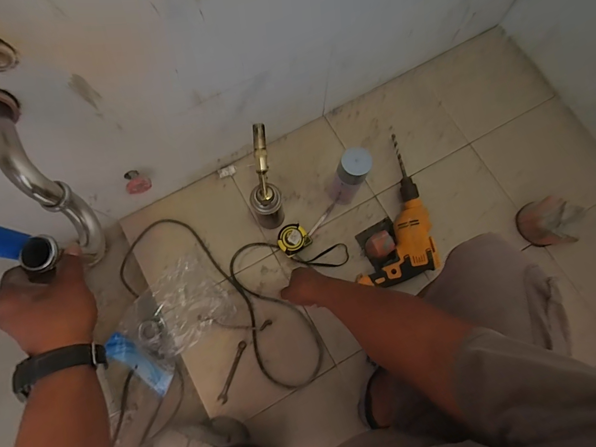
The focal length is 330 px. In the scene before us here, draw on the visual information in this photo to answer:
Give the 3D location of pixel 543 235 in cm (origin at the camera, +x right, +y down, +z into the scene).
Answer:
(59.0, 2.9, 79.3)

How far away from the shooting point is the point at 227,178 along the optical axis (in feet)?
2.829

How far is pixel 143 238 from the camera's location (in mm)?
824

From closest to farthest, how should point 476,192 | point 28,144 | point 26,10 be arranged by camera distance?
point 26,10
point 28,144
point 476,192

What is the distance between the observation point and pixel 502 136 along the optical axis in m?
1.233

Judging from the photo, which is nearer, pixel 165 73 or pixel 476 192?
pixel 165 73

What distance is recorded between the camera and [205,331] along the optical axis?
0.764m

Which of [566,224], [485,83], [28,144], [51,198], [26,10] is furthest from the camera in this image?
[485,83]

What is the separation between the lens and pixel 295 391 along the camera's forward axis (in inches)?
29.40

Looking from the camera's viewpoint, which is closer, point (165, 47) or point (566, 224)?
point (165, 47)

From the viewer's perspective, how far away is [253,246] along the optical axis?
816 millimetres

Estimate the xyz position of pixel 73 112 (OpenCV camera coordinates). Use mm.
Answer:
(-332, -164, 488)

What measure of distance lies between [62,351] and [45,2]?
36.1 cm

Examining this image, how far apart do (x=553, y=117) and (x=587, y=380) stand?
1050 mm

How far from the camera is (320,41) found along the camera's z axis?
64.6cm

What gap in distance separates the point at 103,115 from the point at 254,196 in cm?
29.1

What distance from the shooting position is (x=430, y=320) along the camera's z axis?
0.366 metres

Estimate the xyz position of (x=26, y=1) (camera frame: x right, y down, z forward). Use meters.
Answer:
(-0.279, -0.229, 0.339)

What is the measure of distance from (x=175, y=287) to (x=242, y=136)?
0.396 m

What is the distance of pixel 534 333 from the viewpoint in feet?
1.247

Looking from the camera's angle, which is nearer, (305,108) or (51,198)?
(51,198)

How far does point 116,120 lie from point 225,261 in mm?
393

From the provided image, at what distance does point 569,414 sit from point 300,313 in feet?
1.974
